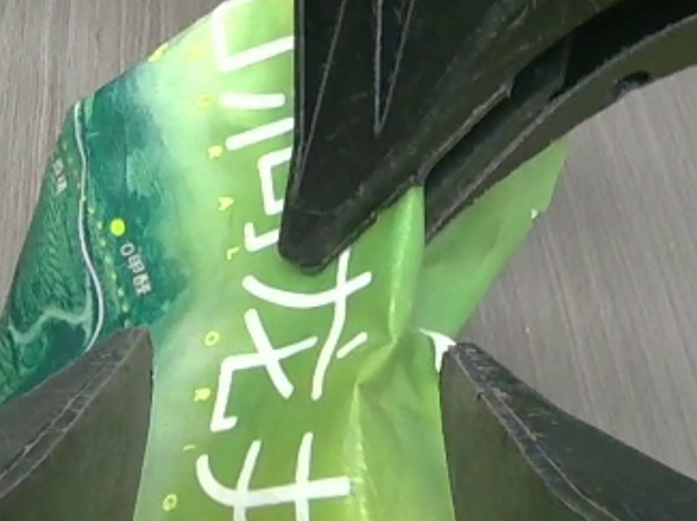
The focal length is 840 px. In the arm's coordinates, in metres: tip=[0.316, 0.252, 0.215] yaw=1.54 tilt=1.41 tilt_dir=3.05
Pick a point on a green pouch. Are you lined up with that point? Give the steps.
Green pouch: pixel (292, 517)
Going straight down, the gripper lands at: (225, 428)
Error right in the image ≈ 0.013 m
Error up in the image ≈ -0.021 m
Image right, in the arm's axes = (cos(yaw), sin(yaw)) = (cos(1.54), sin(1.54)) = (0.031, 1.000)
Image up, in the arm's axes = (-sin(yaw), cos(yaw)) = (-1.000, 0.031)
Move = error right * image right + error up * image up = 0.013 * (0.031, 1.000) + (-0.021) * (-1.000, 0.031) = (0.021, 0.012) m
New position = tip + move = (0.316, 0.252) + (0.021, 0.012) = (0.337, 0.264) m
Length of the move = sqrt(0.021^2 + 0.012^2) = 0.024 m
Lined up (within 0.02 m)? 0.024 >= 0.02, so no
